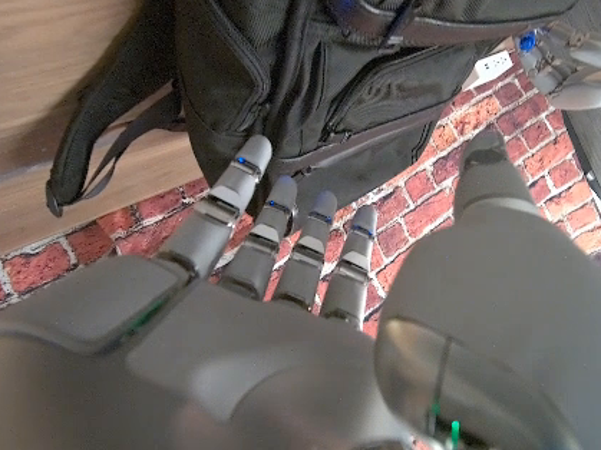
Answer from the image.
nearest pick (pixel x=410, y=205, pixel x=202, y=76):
pixel x=202, y=76
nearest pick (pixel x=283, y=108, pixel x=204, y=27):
pixel x=204, y=27
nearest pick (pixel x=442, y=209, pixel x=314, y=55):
pixel x=314, y=55
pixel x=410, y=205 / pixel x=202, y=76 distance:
679mm
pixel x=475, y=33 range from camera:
225mm
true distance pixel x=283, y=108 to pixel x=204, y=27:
71mm
